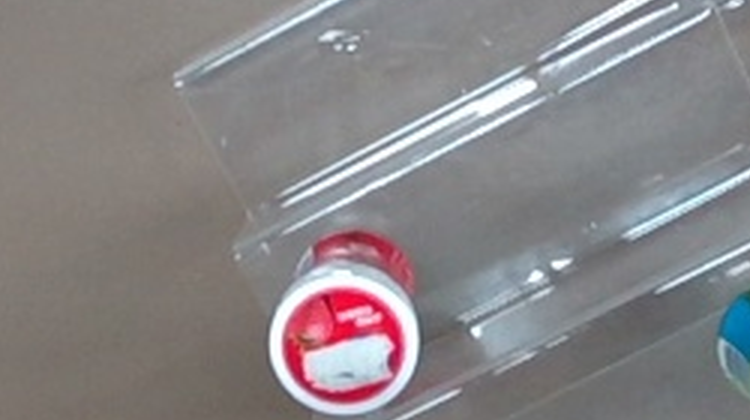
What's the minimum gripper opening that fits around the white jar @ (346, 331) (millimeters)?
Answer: 49mm.
